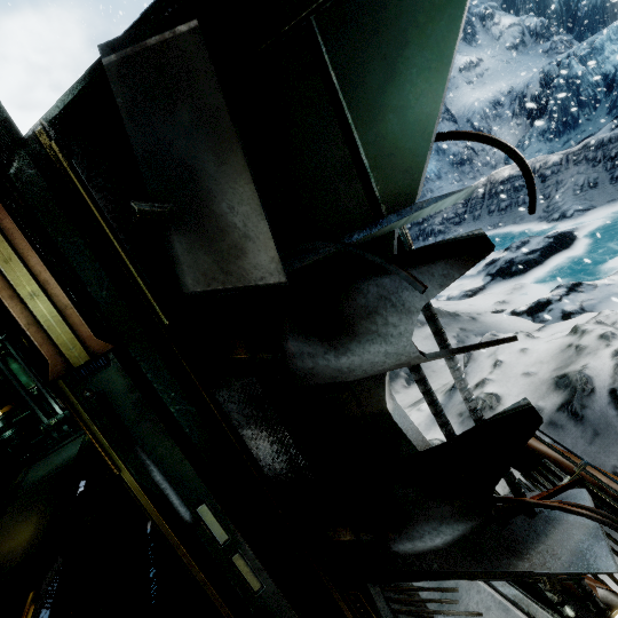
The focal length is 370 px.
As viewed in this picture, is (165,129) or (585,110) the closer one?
(165,129)

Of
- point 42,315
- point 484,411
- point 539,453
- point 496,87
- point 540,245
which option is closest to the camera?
point 42,315

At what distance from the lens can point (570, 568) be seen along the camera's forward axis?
1.05 metres

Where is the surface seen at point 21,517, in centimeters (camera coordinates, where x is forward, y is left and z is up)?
(718, 552, -405)

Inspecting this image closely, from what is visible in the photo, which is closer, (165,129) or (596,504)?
(165,129)

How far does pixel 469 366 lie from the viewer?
394 cm

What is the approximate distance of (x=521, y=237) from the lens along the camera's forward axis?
37.3 feet

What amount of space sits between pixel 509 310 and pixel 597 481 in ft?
16.7

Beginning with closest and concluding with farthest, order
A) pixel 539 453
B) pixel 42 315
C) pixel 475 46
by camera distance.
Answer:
pixel 42 315
pixel 539 453
pixel 475 46

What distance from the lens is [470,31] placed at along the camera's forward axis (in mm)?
34902

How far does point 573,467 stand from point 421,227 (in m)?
14.8

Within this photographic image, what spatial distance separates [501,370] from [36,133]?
3.87 meters

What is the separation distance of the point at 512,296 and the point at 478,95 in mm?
29370

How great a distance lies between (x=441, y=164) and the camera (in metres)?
25.0

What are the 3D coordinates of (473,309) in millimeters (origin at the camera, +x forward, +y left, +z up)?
(7284, -3356, -25)

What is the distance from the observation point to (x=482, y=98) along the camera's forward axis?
2785cm

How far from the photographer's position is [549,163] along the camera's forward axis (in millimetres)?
13076

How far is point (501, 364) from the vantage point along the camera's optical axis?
366 cm

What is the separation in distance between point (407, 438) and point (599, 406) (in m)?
2.32

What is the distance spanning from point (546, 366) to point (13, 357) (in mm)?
13260

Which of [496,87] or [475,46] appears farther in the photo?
[475,46]

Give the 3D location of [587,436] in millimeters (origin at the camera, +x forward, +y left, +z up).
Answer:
(2580, -2070, -948)

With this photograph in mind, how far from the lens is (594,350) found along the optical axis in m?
3.04
